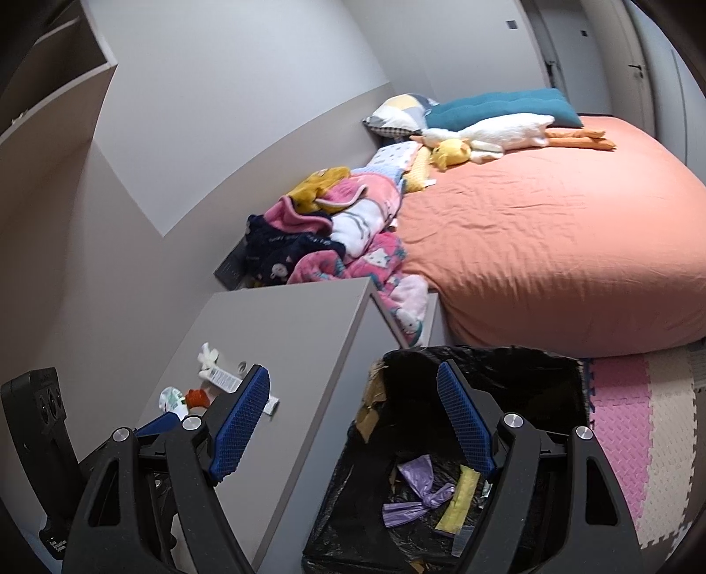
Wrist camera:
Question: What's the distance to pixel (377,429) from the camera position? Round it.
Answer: It's roughly 0.41 m from the lens.

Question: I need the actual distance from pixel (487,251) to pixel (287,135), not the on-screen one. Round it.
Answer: The distance is about 0.87 m.

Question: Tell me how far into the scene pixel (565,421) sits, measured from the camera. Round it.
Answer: Approximately 0.29 m.

